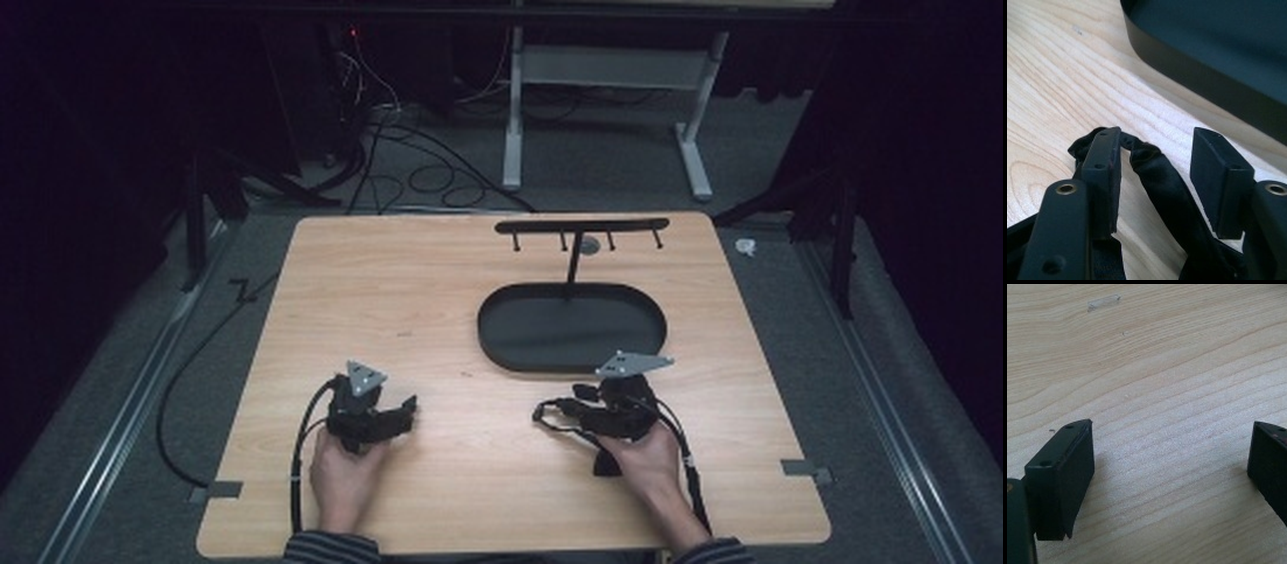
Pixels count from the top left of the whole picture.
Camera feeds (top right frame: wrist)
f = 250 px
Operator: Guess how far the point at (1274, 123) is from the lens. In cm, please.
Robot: Maybe 13.0 cm.
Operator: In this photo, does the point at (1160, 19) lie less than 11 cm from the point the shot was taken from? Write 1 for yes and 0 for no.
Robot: 0
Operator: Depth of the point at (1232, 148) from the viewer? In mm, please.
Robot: I'd estimate 85 mm.
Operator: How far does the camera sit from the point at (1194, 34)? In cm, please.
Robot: Roughly 18.7 cm.
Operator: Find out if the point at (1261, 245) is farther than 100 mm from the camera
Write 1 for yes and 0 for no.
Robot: 0
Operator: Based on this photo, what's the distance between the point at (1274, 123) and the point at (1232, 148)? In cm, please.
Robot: Roughly 5.9 cm.
